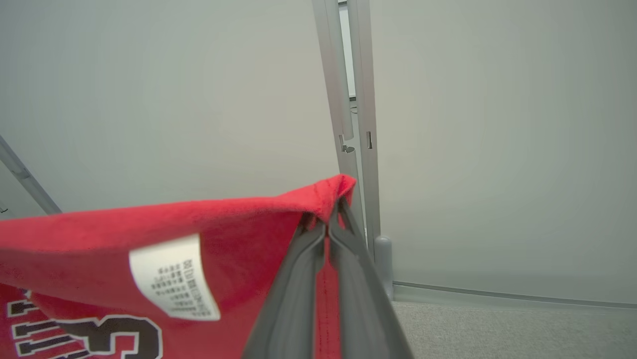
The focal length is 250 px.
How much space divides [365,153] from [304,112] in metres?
0.14

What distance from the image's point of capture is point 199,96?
485 mm

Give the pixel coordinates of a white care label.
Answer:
[171, 276]

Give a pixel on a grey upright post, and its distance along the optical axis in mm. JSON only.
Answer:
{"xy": [367, 118], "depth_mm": 447}

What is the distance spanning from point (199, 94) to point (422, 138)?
43.7 cm

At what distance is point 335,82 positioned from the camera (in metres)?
0.43

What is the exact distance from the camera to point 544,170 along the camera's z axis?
0.42 metres

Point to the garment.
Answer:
[239, 220]

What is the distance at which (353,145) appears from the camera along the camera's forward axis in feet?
1.57

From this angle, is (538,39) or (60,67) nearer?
(538,39)

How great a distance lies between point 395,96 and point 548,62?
0.22m

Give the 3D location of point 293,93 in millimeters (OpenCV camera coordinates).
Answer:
(-45, -155, 449)

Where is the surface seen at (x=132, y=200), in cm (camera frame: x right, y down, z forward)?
(-52.7, 6.1, 68.4)

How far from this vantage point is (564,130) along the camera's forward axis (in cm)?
38.6

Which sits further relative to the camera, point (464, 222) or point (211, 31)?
point (464, 222)

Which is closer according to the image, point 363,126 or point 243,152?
point 363,126

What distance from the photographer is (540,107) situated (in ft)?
1.24

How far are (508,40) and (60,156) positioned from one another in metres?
1.05

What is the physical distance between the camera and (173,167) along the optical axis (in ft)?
1.94

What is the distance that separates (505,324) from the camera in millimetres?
282
